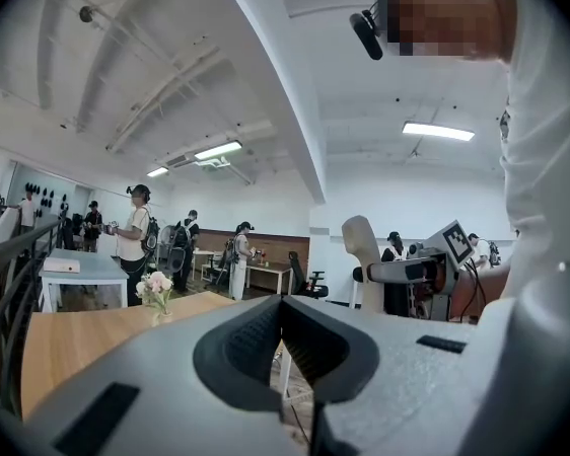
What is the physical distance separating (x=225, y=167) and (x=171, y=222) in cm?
361.0

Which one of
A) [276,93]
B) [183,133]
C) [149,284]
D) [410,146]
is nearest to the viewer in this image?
[149,284]

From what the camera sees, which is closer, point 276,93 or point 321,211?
point 276,93

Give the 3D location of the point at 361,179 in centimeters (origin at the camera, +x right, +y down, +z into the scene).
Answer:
(169.8, -105.2, 311.6)

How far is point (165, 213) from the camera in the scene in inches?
200.97

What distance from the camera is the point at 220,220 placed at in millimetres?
4203

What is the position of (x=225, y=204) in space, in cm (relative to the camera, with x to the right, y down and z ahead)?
(-171.9, -69.0, 421.5)

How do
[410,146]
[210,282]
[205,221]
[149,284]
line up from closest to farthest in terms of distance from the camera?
1. [149,284]
2. [410,146]
3. [210,282]
4. [205,221]

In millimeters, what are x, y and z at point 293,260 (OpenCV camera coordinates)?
(165, 623, 2857)

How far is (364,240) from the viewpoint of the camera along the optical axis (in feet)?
0.691

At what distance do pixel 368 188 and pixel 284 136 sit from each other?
257.8 cm

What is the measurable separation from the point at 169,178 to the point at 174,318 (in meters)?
6.254

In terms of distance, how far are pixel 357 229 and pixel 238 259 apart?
273.4 centimetres

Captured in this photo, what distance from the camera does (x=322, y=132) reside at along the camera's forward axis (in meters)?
2.366

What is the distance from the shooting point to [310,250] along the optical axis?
3252 millimetres

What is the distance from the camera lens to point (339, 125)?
91.80 inches

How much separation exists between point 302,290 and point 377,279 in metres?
2.760

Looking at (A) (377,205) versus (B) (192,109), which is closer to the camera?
(B) (192,109)

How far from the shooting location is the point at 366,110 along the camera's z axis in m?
1.979

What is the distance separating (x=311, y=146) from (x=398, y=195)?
251.1 cm

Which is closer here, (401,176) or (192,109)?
(192,109)

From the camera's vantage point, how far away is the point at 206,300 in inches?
39.01

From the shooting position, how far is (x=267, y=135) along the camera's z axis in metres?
2.648
